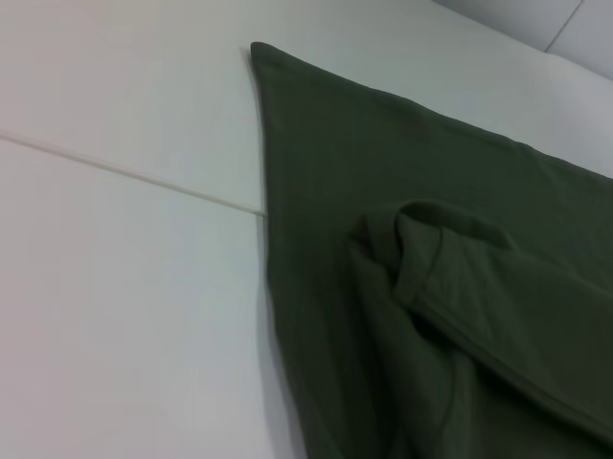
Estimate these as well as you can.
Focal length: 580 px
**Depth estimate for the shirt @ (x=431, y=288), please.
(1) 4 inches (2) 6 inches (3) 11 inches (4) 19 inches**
3

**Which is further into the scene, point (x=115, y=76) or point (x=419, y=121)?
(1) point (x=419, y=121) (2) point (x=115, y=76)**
1

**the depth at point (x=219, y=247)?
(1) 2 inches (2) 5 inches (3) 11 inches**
3

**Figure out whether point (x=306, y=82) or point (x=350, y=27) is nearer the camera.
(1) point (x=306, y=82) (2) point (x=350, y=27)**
1

